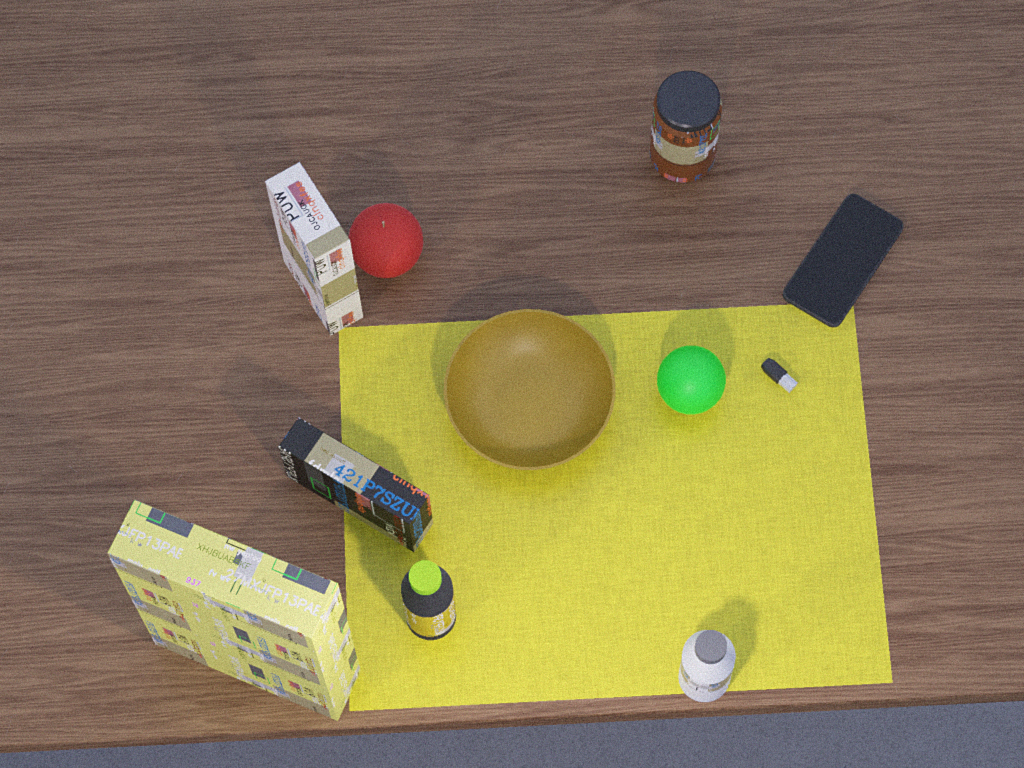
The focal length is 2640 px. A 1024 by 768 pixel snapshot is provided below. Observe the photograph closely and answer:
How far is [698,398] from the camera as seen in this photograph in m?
2.617

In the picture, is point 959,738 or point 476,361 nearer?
point 476,361

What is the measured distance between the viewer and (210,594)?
2293 millimetres

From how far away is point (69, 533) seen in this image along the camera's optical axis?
2634 mm

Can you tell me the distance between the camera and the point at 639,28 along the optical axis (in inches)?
111.26

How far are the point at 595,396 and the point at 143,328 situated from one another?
470 mm

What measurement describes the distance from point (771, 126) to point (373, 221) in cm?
44.0

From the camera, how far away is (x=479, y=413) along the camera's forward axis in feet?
8.741

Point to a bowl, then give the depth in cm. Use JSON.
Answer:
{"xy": [529, 389], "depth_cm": 267.7}

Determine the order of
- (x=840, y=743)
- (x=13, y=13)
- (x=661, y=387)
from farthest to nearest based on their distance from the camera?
(x=840, y=743) → (x=13, y=13) → (x=661, y=387)

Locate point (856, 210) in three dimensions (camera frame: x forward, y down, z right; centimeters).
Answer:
(273.8, -18.0, 35.7)

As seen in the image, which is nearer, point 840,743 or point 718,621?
point 718,621

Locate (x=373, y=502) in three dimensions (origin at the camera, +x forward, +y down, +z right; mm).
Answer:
(2544, 114, -133)

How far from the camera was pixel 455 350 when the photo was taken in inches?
104.38

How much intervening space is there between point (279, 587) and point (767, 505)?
0.572 metres

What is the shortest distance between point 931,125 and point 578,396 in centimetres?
48.3

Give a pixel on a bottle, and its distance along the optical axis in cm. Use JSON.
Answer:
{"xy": [428, 601], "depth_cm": 248.7}

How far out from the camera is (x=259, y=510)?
2640 mm

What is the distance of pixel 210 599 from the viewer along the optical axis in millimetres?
2305
